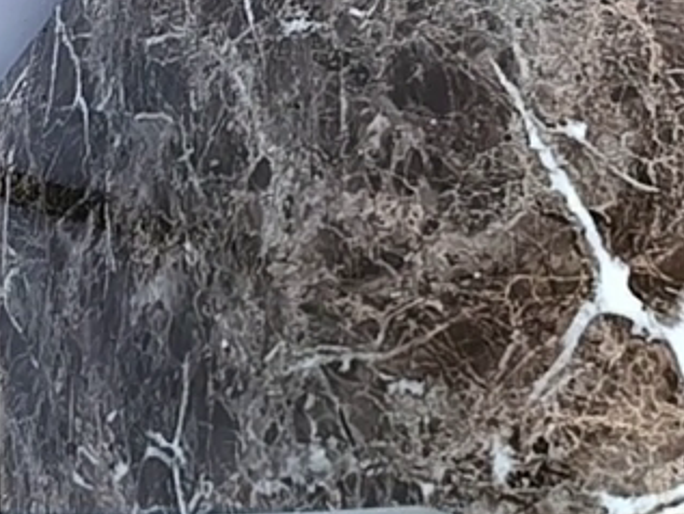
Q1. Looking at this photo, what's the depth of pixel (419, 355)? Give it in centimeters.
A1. ~26.6 cm

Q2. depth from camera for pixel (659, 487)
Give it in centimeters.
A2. ~20.0 cm

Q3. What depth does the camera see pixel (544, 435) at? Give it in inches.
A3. ~9.0 in

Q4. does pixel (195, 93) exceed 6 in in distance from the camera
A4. Yep

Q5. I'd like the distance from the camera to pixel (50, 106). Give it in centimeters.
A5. ~51.4 cm

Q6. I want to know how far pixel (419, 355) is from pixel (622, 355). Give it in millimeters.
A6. ~76 mm

